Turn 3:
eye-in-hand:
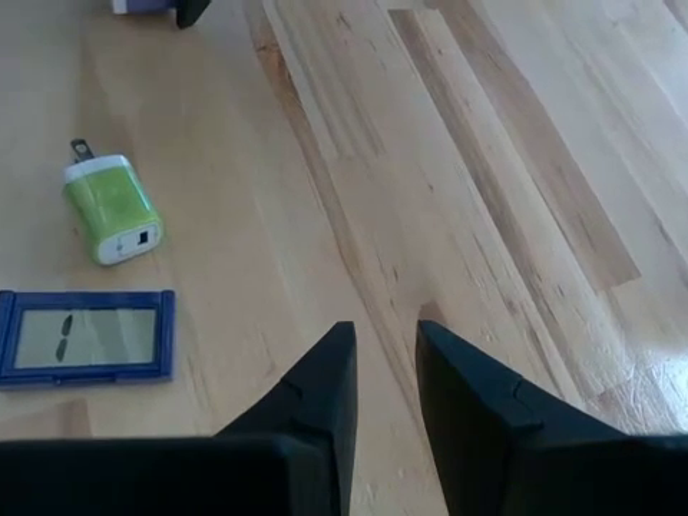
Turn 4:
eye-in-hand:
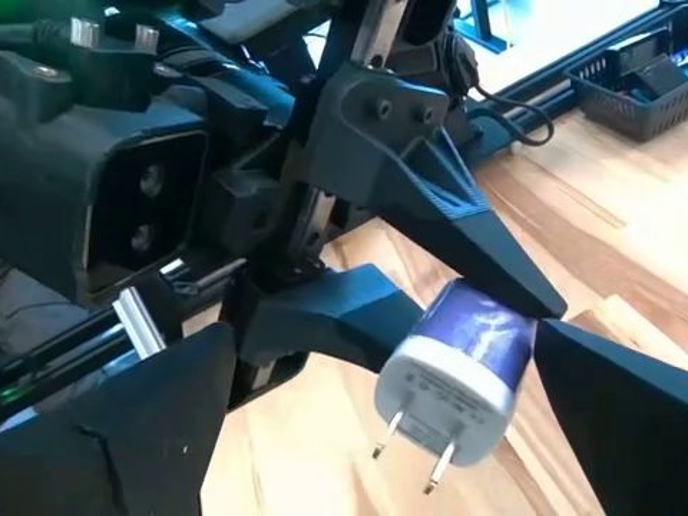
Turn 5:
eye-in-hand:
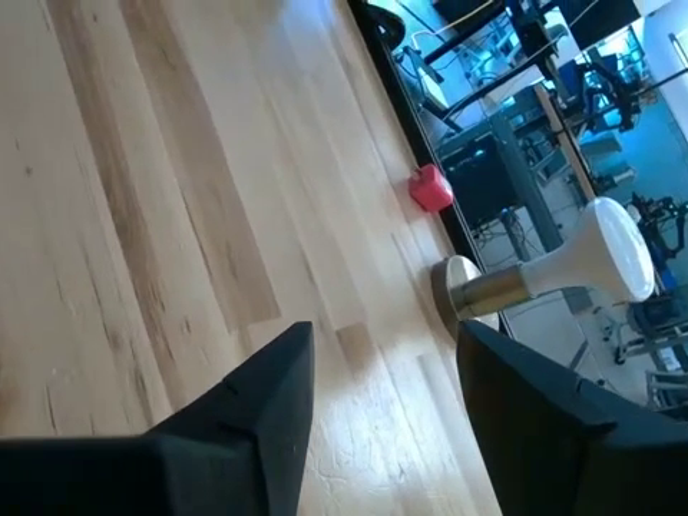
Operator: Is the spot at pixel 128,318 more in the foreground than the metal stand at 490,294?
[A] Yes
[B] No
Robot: [A]
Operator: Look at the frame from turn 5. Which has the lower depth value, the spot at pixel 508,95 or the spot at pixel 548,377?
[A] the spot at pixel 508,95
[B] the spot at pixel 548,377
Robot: [B]
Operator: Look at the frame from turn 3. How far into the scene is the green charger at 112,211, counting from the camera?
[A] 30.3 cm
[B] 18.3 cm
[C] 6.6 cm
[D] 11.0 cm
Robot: [B]
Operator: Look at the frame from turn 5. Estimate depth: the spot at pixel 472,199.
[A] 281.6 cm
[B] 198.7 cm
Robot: [A]
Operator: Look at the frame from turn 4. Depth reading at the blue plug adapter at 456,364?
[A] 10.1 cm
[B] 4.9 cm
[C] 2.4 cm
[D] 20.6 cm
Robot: [A]
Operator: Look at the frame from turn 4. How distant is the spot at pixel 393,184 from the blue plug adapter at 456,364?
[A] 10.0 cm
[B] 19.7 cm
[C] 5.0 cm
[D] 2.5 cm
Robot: [C]
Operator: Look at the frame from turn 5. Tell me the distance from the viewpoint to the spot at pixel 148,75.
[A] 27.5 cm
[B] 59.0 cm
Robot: [A]
